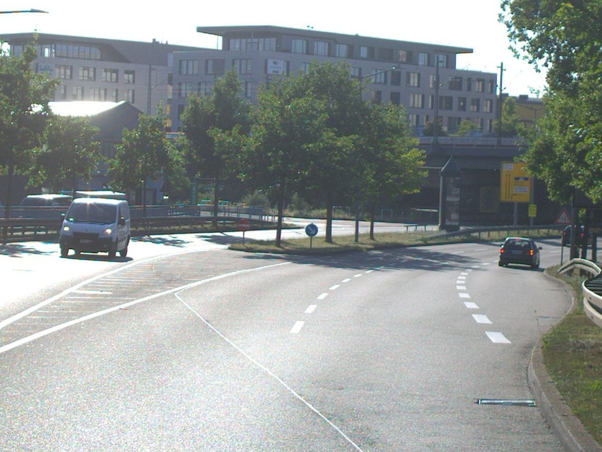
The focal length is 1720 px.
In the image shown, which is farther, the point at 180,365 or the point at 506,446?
the point at 180,365

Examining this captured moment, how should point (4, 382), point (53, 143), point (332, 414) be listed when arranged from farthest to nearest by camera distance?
point (53, 143)
point (4, 382)
point (332, 414)

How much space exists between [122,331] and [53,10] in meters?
42.0

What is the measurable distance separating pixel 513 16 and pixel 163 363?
16804 mm

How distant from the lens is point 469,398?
52.8 ft

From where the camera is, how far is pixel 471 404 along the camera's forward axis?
15475mm

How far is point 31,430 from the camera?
12.1 m

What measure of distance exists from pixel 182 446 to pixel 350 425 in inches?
83.6

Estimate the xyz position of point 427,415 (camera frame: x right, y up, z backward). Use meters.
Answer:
(1.05, -1.57, -14.37)

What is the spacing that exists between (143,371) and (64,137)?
53720mm

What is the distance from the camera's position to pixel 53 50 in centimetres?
7073

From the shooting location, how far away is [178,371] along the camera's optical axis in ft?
56.9

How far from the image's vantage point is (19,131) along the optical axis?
7100 centimetres

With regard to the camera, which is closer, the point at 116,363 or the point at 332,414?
the point at 332,414

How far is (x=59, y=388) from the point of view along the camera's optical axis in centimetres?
1505

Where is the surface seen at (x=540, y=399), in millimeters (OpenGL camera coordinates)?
(2254, -1619, -16222)

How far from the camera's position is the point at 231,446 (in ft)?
38.5

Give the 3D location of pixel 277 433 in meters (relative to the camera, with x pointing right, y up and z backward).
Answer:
(-0.17, -1.52, -12.62)

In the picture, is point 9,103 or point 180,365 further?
point 9,103

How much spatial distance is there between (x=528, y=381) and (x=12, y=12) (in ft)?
158

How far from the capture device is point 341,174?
262 feet

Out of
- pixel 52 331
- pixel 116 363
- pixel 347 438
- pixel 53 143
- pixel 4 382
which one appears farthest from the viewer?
pixel 53 143

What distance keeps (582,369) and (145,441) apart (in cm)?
700
